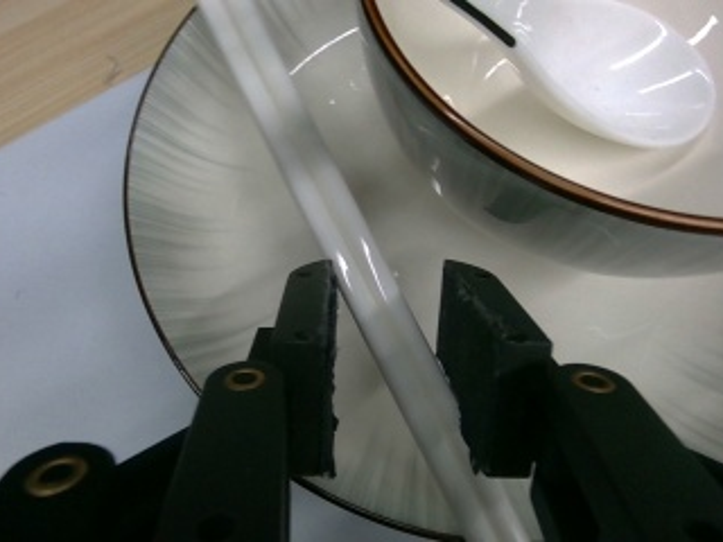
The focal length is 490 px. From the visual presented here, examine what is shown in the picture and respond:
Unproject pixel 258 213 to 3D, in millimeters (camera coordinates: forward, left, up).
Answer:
(142, 30, 17)

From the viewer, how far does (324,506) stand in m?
0.13

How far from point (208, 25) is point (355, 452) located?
119 millimetres

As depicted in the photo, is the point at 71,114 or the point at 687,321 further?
the point at 71,114

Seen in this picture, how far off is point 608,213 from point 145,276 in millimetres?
97

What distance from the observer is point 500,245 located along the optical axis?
0.458 feet

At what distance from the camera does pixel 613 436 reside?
0.194ft

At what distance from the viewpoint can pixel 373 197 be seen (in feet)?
0.48

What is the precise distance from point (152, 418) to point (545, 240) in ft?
0.37

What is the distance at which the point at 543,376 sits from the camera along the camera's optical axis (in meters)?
0.07

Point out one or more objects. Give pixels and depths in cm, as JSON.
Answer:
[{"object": "plate", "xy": [206, 226], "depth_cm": 13.4}]

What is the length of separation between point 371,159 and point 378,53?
0.07 metres

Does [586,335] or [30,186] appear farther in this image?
[30,186]

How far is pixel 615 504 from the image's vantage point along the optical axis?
51 mm

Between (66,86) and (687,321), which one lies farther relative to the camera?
(66,86)

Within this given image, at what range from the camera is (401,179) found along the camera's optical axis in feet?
0.48

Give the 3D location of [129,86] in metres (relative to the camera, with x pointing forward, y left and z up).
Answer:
(0.168, 0.081, 0.064)

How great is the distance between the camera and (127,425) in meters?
0.14
